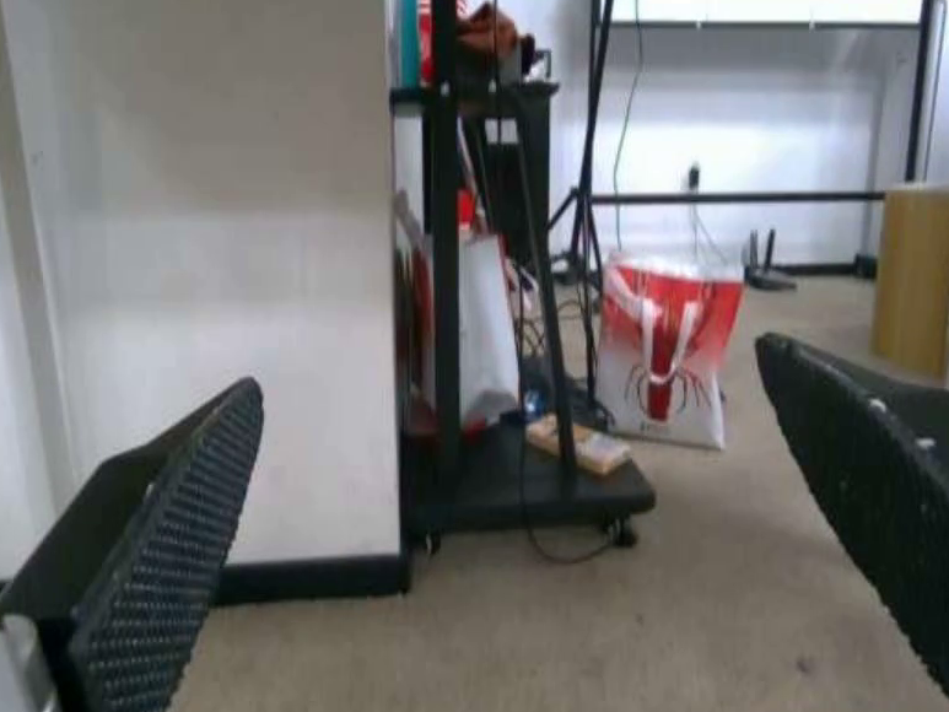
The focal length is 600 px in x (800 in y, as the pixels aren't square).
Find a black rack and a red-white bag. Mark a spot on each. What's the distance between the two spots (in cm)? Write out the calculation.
Black rack: at (462, 481), depth ≈ 101.5 cm
Red-white bag: at (670, 313), depth ≈ 129.1 cm
Offset in the image plane ≈ 50.0 cm
Depth offset = 129.1 − 101.5 = 27.6 cm
Straight-line distance = √(offset in the image plane² + depth offset²) = √(50.0² + 27.6²) = 57.1 cm
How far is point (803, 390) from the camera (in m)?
0.103
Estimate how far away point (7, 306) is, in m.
0.714
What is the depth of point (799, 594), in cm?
89.6
